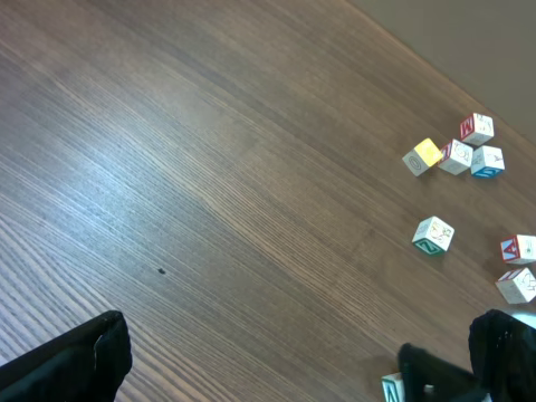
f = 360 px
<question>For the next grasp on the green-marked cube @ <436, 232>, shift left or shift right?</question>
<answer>right</answer>
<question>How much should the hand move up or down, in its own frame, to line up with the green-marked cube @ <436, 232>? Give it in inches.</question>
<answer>5.4 down</answer>
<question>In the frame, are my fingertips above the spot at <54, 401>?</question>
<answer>yes</answer>
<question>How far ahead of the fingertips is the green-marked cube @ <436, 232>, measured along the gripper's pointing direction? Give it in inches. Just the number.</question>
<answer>10.9</answer>
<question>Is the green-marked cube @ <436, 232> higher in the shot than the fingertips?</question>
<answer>yes</answer>
